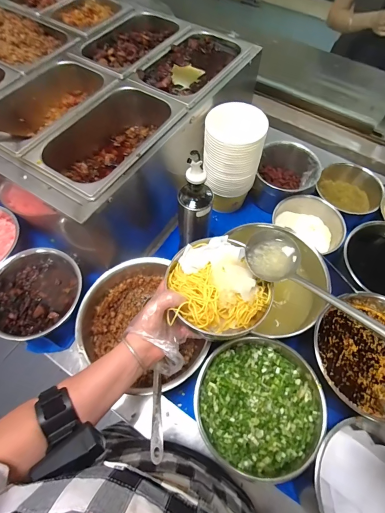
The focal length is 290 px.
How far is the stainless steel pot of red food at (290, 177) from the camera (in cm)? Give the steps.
Endpoints: (291, 142), (270, 213)
True span ≈ 18.1 cm
Span in pixels = √((291 - 270)² + (213 - 142)²) = 74 px
Depth = focal length · true span / span in pixels = 290 · 18.1 / 74 = 70.9 cm
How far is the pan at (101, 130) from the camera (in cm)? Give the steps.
Endpoints: (24, 158), (186, 111)
True span ≈ 31.2 cm
Span in pixels = √((186 - 24)² + (158 - 111)²) = 169 px
Depth = focal length · true span / span in pixels = 290 · 31.2 / 169 = 53.5 cm
